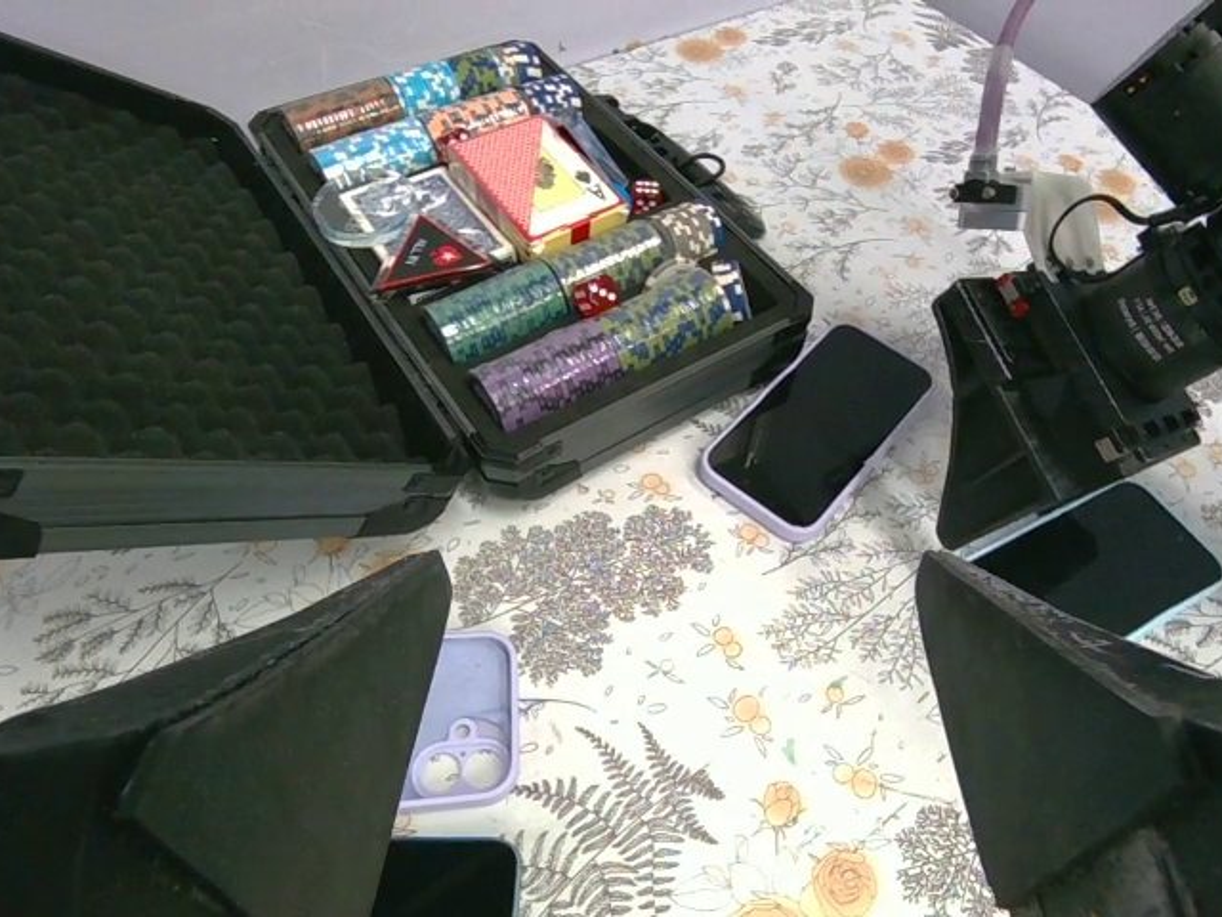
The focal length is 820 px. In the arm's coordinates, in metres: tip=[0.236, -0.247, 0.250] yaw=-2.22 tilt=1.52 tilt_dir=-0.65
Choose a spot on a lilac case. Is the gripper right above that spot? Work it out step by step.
Lilac case: pixel (468, 744)
Where the gripper would land: (628, 858)
Error right in the image ≈ -0.071 m
Error up in the image ≈ 0.043 m
Image right, in the arm's axes = (cos(yaw), sin(yaw)) = (cos(-2.22), sin(-2.22)) = (-0.605, -0.797)
Image up, in the arm's axes = (-sin(yaw), cos(yaw)) = (0.797, -0.605)
Move = error right * image right + error up * image up = -0.071 * (-0.605, -0.797) + 0.043 * (0.797, -0.605) = (0.077, 0.031) m
Target = tip + move = (0.236, -0.247) + (0.077, 0.031) = (0.313, -0.216) m
Distance to move = sqrt(0.077^2 + 0.031^2) = 0.083 m
Lined up (within 0.02 m)? 0.083 >= 0.02, so no
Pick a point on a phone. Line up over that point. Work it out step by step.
Phone: pixel (795, 453)
Where the gripper would land: (628, 858)
Error right in the image ≈ 0.081 m
Error up in the image ≈ 0.202 m
Image right, in the arm's axes = (cos(yaw), sin(yaw)) = (cos(-2.22), sin(-2.22)) = (-0.605, -0.797)
Image up, in the arm's axes = (-sin(yaw), cos(yaw)) = (0.797, -0.605)
Move = error right * image right + error up * image up = 0.081 * (-0.605, -0.797) + 0.202 * (0.797, -0.605) = (0.112, -0.187) m
Target = tip + move = (0.236, -0.247) + (0.112, -0.187) = (0.348, -0.434) m
Distance to move = sqrt(0.112^2 + (-0.187)^2) = 0.218 m
Lined up before the move (within 0.02 m)? 0.218 >= 0.02, so no
